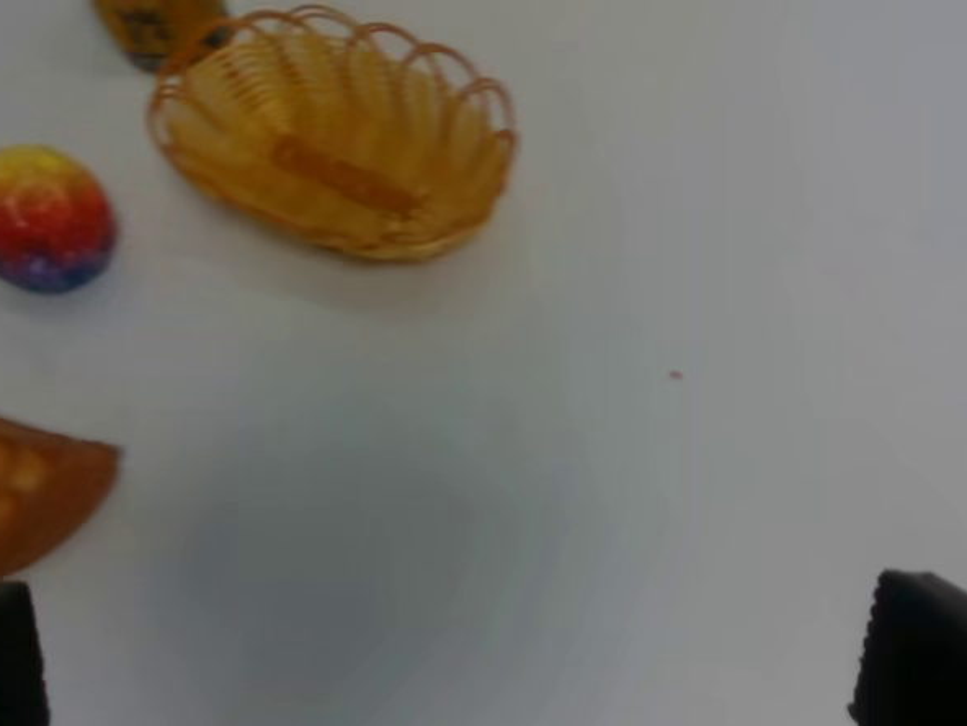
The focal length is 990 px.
The lateral correction needed for the basket at (x=384, y=129) is to the left.
Projected onto the approach axis, the distance from the fingertips to the basket at (x=384, y=129) comes to 15.2in.
